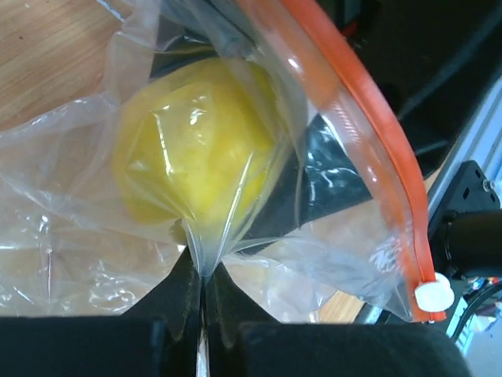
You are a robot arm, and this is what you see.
Query: Estimate the glossy yellow plastic fruit @ [193, 156]'s real width, not how big it looks in the image. Use inches.
Result: 2 inches
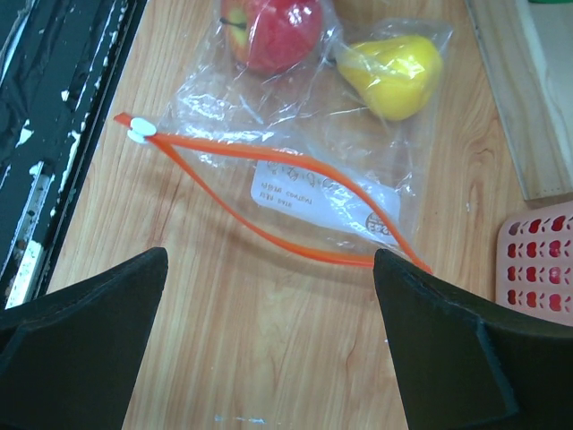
Query: Estimate the yellow pear @ [395, 72]'s real width, not how big it looks in the image. Use inches.
Result: 3 inches
